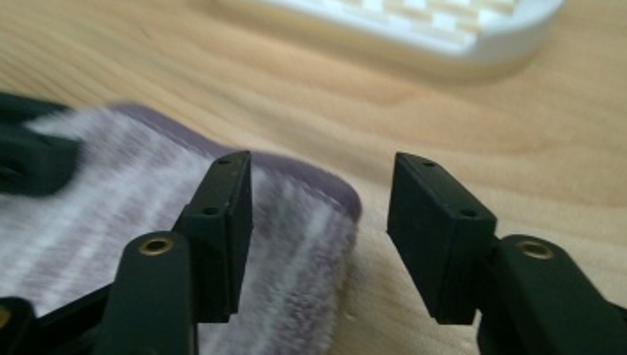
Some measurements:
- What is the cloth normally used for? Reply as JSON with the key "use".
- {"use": "wiping or drying things"}
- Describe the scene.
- Two black gripper fingers reach over a light wooden surface, with the corner of a soft greyish-purple cloth between and beneath them. A blurry white object with rounded edges sits at the top of the view. Another dark object is partly visible at the left edge.
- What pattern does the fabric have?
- Lighter and darker stripes
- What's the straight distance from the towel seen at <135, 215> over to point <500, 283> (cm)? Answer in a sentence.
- The distance is about 11.2 cm.
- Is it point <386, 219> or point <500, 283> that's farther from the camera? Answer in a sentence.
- Point <386, 219> lies farther out.
